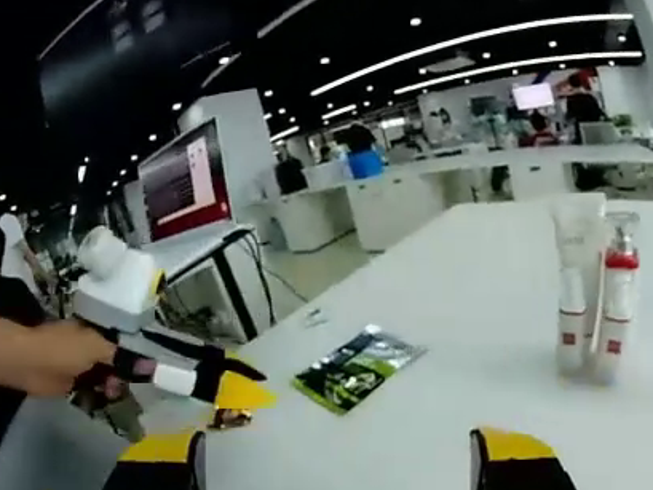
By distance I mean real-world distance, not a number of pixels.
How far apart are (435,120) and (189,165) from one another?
5371 mm

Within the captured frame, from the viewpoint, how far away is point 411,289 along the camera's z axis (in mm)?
601

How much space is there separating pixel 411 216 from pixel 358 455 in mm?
2786

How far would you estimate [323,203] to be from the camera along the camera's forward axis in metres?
3.997

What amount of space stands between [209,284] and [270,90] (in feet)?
14.033

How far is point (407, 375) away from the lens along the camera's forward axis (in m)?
0.373

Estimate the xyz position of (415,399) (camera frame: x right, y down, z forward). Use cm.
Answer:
(9.7, 16.6, 32.9)

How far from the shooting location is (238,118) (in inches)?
182.41

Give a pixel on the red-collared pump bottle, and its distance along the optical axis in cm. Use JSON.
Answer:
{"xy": [615, 292], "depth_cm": 21.8}

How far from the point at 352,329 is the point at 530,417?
315 mm

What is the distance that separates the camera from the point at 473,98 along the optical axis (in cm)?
501.0

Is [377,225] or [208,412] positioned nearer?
[208,412]

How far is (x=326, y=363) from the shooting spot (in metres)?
0.444

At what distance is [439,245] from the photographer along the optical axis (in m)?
0.795

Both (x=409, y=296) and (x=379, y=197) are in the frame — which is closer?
(x=409, y=296)

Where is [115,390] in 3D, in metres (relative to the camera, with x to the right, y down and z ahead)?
(-0.185, 0.119, 0.232)

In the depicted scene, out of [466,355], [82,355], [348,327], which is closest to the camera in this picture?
[82,355]

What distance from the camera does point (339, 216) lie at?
4.138 metres
